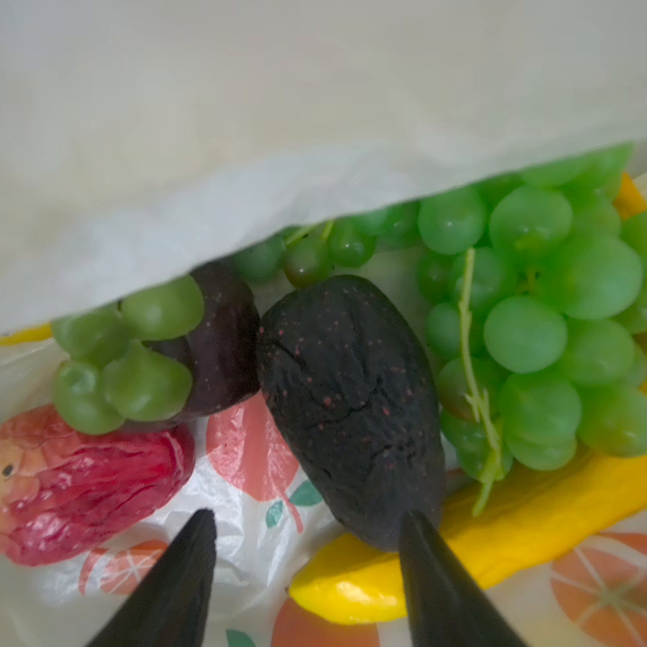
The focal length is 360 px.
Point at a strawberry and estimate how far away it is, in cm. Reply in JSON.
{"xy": [69, 492], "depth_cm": 11.8}
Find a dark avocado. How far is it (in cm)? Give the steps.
Position in the image: (350, 408)
Opposite edges: (291, 292), (434, 525)
Span in the image = sqrt((434 - 291)^2 + (525 - 292)^2) = 273 px
Actual span ≈ 7.9 cm
Distance = focal length * actual span / span in the image = 360 * 7.9 / 273 = 10.4 cm
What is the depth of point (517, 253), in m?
0.092
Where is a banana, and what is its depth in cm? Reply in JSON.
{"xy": [602, 504], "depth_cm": 11.3}
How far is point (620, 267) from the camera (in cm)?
8.1
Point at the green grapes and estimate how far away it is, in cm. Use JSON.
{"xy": [553, 318], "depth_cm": 8.9}
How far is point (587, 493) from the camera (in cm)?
11.5
